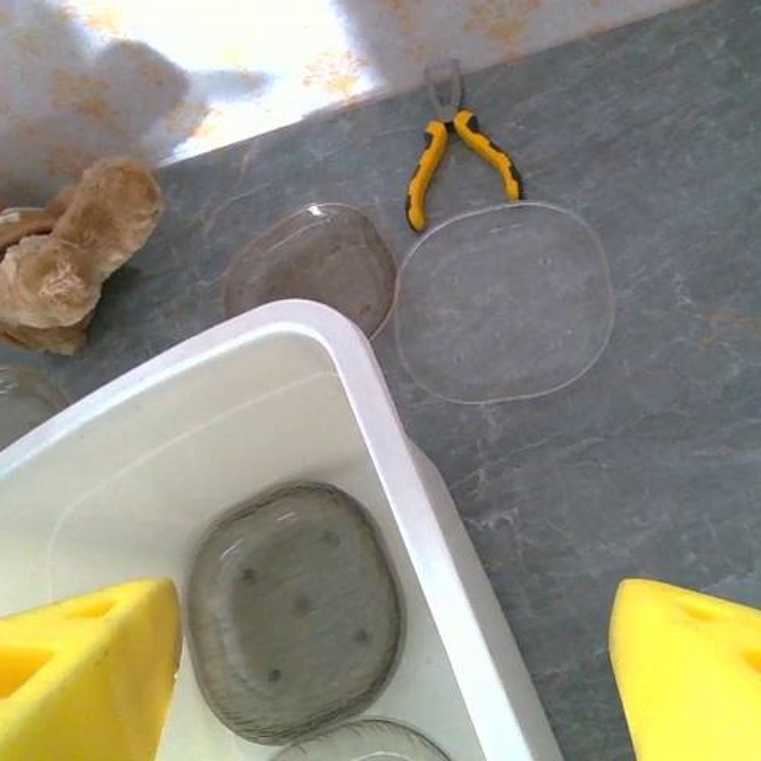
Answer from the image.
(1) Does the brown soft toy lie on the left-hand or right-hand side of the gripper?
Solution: Left
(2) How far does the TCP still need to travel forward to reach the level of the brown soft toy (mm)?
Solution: 350 mm
